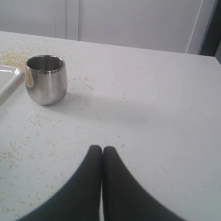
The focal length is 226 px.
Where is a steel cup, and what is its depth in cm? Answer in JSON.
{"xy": [46, 80], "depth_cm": 38.6}
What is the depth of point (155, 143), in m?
0.375
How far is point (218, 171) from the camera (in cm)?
33.6
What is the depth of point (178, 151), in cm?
36.3
